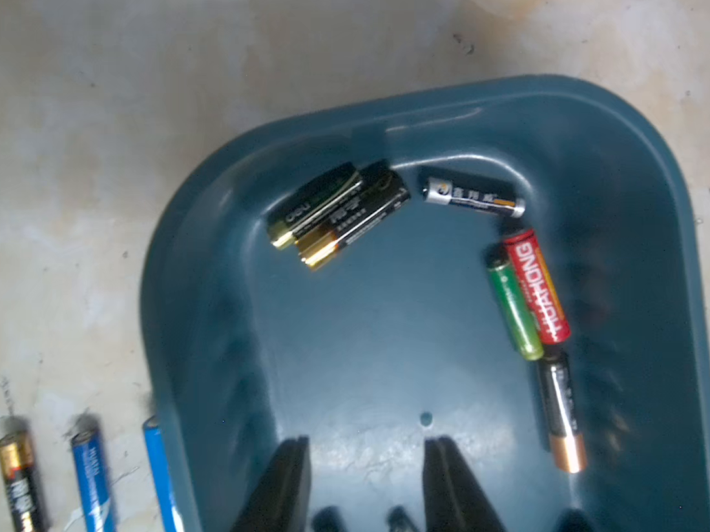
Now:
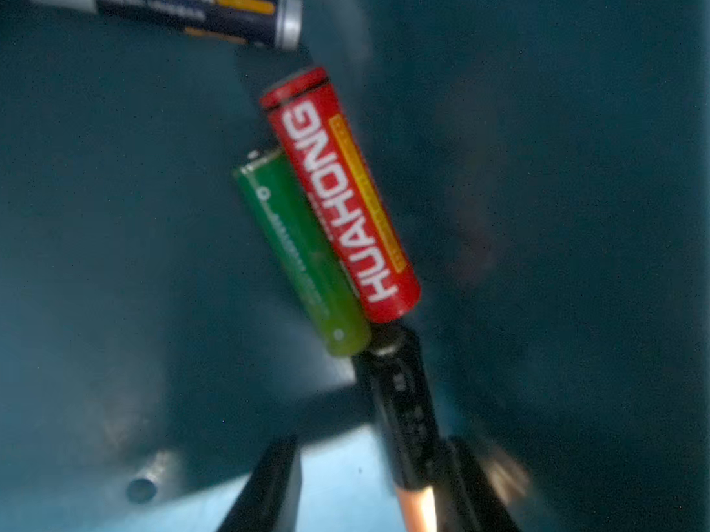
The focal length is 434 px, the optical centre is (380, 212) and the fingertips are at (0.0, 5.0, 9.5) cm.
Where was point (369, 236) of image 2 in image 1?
[549, 301]
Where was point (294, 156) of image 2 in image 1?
[518, 264]
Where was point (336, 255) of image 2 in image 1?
[531, 309]
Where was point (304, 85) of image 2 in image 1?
[526, 235]
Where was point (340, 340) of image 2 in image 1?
[529, 351]
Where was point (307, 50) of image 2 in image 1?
[526, 221]
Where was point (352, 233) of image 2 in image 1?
[542, 299]
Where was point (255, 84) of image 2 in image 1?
[503, 233]
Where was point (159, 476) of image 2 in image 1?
[435, 411]
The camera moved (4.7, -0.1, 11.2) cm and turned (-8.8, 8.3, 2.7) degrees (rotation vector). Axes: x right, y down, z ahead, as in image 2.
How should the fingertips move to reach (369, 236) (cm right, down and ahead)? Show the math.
Same point in image 1: (549, 301)
Lens distortion: small
Corrected for the turn = (549, 301) rotated by (8.8, -8.3, -2.7) degrees = (480, 225)
Shift in x = 480 - 369 = 111 px
Pixels from centre = 480 - 380 = 100 px
Depth = (focal length × move right - pixels from centre × move ahead) / shift = (434 × 4.7 - 100 × 11.2) / 111 = (2039.8 - 1120) / 111 = 919.8 / 111 = 8.3 cm
Right of the camera = (x - centre x) × depth / focal length = (369 - 380) × 8.3 / 434 = -0.2 cm
Down from the camera = (y - centre y) × depth / focal length = (236 - 212) × 8.3 / 434 = 0.5 cm
Offset = (right, down, depth) - fingertips = (-0.2, 0.5, 8.3) - (0.0, 5.0, 9.5) = (-0.2, -4.5, -1.2) cm
Would the fingertips close on that exact spot? no
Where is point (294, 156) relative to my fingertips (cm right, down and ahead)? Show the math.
Same point in image 1: (518, 264)
Lens distortion: small
Corrected for the turn = (518, 264) rotated by (8.8, -8.3, -2.7) degrees = (451, 192)
Shift in x = 451 - 294 = 157 px
Pixels from centre = 451 - 380 = 71 px
Depth = (focal length × move right - pixels from centre × move ahead) / shift = (434 × 4.7 - 71 × 11.2) / 157 = (2039.8 - 795.2) / 157 = 1244.6 / 157 = 7.9 cm
Right of the camera = (x - centre x) × depth / focal length = (294 - 380) × 7.9 / 434 = -1.6 cm
Down from the camera = (y - centre y) × depth / focal length = (156 - 212) × 7.9 / 434 = -1.0 cm
Offset = (right, down, depth) - fingertips = (-1.6, -1.0, 7.9) - (0.0, 5.0, 9.5) = (-1.6, -6.0, -1.6) cm
Would the fingertips close on that exact spot? no
